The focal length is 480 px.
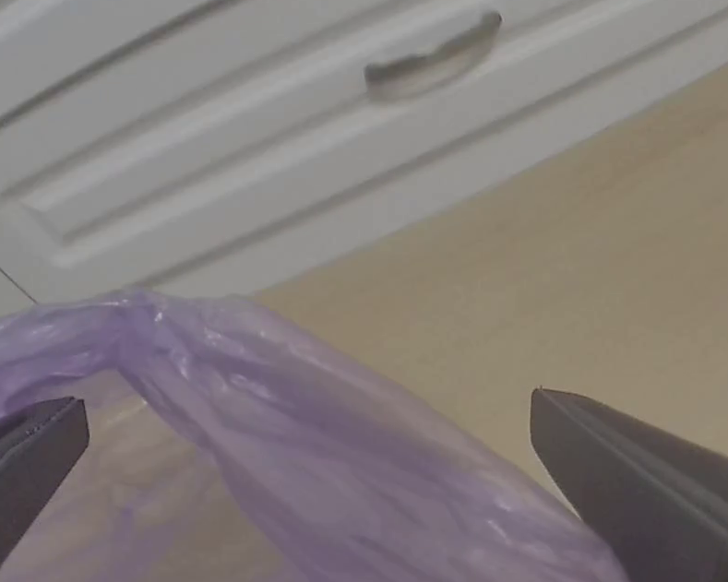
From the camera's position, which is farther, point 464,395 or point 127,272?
point 127,272

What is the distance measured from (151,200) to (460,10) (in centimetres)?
27.3

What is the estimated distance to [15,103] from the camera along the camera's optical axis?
247 mm

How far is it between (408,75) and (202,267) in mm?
241

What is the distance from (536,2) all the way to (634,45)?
0.12 m

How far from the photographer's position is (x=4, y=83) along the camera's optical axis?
0.770 ft

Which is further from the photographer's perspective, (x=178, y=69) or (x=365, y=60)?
(x=365, y=60)

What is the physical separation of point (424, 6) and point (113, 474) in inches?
17.63

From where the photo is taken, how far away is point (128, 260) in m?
0.38

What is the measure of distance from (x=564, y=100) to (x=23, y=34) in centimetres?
42.9

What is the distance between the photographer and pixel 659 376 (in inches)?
11.96

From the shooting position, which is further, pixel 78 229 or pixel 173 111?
pixel 78 229

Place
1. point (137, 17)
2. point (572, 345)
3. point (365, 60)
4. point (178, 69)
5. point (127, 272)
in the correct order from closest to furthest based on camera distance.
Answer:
1. point (137, 17)
2. point (178, 69)
3. point (365, 60)
4. point (572, 345)
5. point (127, 272)

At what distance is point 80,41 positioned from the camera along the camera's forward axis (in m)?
0.23

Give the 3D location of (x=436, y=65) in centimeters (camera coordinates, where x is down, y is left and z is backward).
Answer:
(-16.2, -5.7, -32.5)

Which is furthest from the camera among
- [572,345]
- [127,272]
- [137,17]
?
[127,272]

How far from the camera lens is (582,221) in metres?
0.39

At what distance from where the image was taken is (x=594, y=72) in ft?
1.21

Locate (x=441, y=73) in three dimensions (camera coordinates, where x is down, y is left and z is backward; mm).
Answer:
(-158, -62, -331)

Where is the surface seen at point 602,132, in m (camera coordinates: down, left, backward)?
(-0.145, -0.242, -0.437)

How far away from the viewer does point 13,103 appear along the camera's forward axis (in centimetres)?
24.7

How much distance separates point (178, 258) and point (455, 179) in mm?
253

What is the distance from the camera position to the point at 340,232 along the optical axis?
431 millimetres
